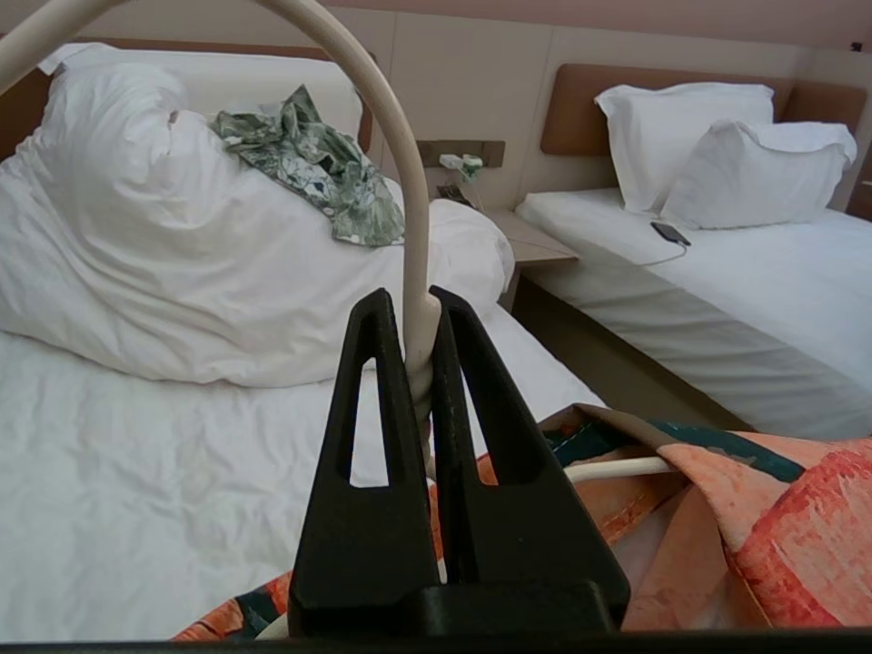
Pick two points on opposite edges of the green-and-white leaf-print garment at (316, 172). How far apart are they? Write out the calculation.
Physical size ≈ 31.9 cm
Endpoints: (261, 113), (384, 245)
Size in the image = √((384 − 261)² + (245 − 113)²) = 180 px
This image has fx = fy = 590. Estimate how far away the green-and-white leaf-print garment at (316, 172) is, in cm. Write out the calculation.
Depth = focal length × physical size / size in the image = 590 × 31.9 / 180 = 104.6 cm
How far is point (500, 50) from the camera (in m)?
1.83
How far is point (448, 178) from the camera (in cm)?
197.7
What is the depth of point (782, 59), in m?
2.21
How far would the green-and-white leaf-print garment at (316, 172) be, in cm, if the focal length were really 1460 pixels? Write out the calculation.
Depth = focal length × physical size / size in the image = 1460 × 31.9 / 180 = 258.7 cm
